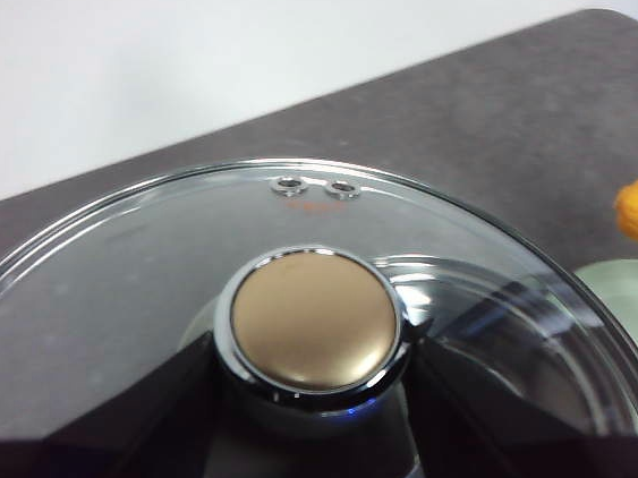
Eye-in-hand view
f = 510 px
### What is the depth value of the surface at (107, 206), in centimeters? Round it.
19 cm

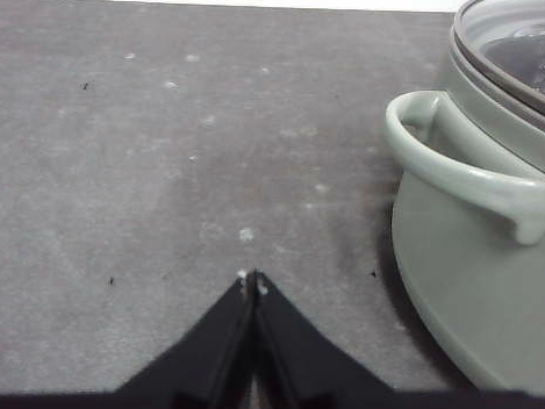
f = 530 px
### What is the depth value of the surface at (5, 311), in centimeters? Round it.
27 cm

